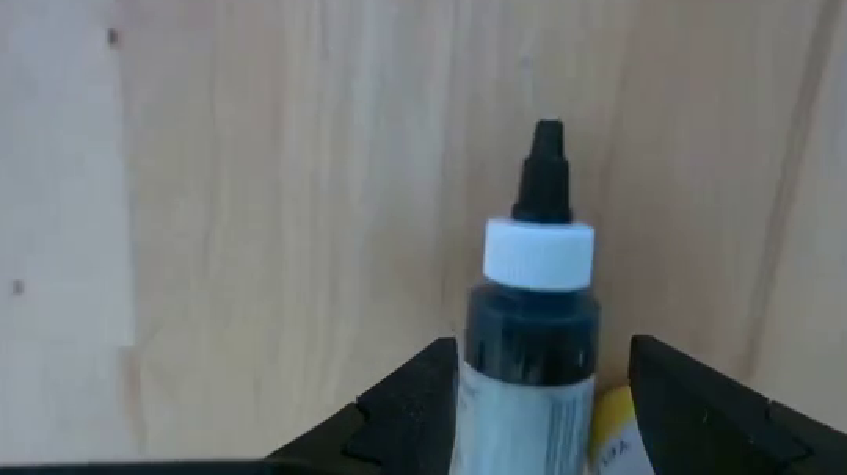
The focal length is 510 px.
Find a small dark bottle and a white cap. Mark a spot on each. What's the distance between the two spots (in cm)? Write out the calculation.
Small dark bottle: pixel (526, 375), depth ≈ 12.1 cm
White cap: pixel (540, 253), depth ≈ 11.7 cm
Offset across the image ≈ 2.9 cm
Depth offset = 12.1 - 11.7 = 0.4 cm
Total distance = sqrt(offset across the image^2 + depth offset^2) = sqrt(2.9^2 + 0.4^2) = 2.9 cm
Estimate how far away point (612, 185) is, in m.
0.141
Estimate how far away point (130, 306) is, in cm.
15.7
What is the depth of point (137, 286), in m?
0.156
